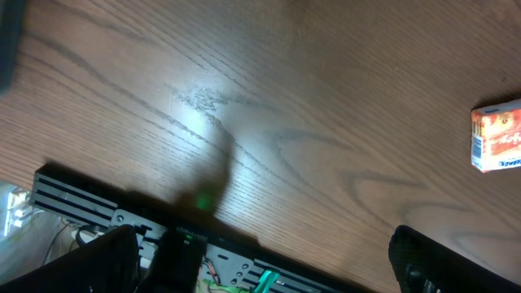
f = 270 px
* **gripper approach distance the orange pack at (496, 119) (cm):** 19
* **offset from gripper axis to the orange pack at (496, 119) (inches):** 10 right / 1 down
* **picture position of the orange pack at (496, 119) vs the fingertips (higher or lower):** higher
